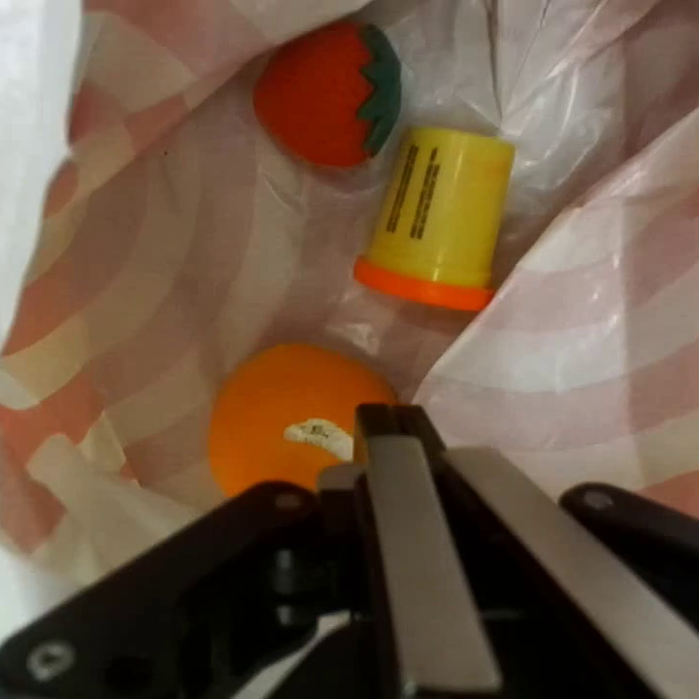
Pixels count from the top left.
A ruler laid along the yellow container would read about 5.7 cm.
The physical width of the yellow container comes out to 4.0 cm.
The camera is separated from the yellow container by 24.4 cm.
